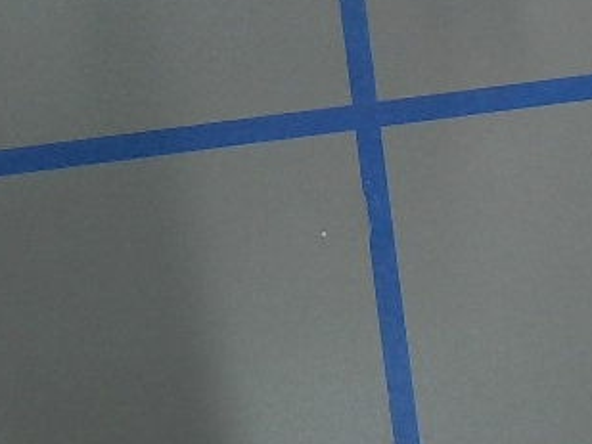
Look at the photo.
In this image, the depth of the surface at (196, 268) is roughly thirty-five centimetres.
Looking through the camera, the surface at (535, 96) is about thirty-four centimetres away.
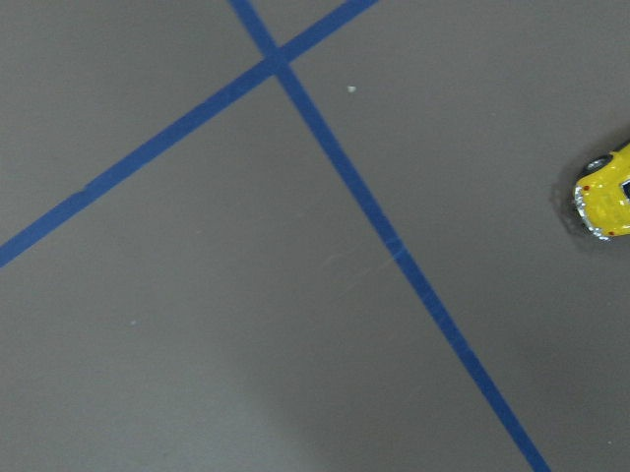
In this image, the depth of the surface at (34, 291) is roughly twenty-eight centimetres.
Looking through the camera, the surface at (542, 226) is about twenty-nine centimetres away.
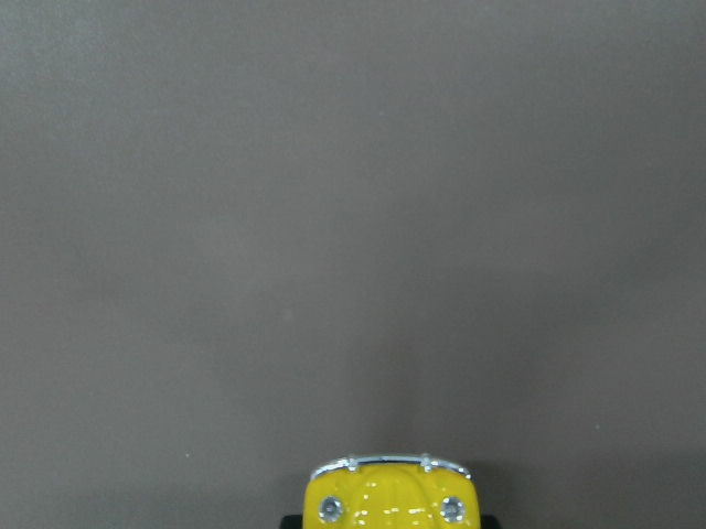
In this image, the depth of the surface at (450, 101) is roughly eighteen centimetres.
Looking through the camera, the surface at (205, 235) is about eighteen centimetres away.
